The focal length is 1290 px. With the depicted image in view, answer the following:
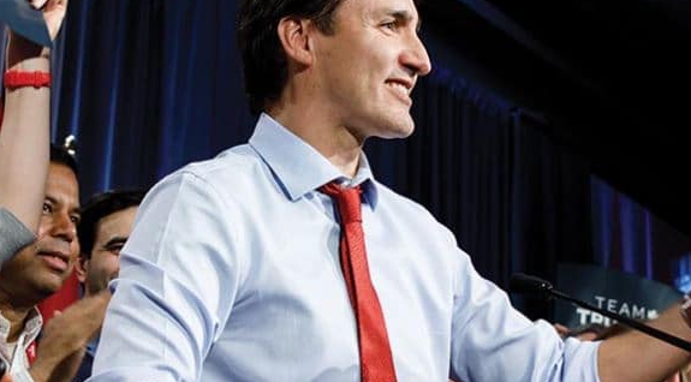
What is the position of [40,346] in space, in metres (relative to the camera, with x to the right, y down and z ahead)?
(-0.49, 0.25, 2.10)

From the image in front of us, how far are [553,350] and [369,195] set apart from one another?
1.09ft

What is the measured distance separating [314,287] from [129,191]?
1350 millimetres

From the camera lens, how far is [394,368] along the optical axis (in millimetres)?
1566

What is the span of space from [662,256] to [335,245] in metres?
6.76

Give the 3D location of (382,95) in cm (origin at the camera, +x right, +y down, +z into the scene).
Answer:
(5, -13, 178)

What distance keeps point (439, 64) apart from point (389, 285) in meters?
4.77

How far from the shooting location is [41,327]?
8.35 ft

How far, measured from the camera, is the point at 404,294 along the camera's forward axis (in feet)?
5.51

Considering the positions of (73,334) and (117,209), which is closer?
(73,334)

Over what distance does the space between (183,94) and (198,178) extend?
3155mm

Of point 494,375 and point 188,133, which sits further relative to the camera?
point 188,133

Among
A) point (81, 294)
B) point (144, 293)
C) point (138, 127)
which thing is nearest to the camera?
point (144, 293)

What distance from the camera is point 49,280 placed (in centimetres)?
246

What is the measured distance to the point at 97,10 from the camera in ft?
14.5

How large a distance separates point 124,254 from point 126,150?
9.58 feet

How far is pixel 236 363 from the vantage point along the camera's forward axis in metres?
1.53

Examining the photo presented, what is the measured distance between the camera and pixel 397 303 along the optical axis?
1.65 m

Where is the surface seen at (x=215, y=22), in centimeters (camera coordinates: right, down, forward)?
(-50, -65, 495)

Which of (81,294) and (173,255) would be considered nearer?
(173,255)

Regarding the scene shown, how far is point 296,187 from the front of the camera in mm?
1683

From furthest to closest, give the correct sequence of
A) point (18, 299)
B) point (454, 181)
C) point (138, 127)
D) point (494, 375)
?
point (454, 181) → point (138, 127) → point (18, 299) → point (494, 375)

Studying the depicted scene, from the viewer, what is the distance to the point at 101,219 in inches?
109
